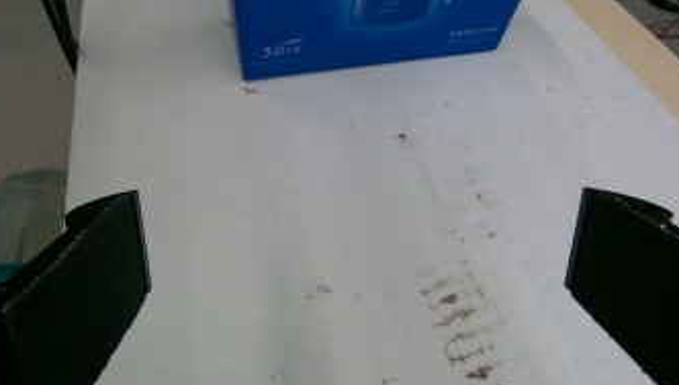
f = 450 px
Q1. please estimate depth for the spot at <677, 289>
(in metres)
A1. 0.073m

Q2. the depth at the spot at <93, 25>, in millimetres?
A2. 410mm

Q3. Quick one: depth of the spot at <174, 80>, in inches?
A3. 14.9in

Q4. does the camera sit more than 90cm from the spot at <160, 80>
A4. no

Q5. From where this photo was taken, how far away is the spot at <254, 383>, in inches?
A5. 10.0in

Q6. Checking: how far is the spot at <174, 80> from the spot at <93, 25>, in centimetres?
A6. 11.9cm

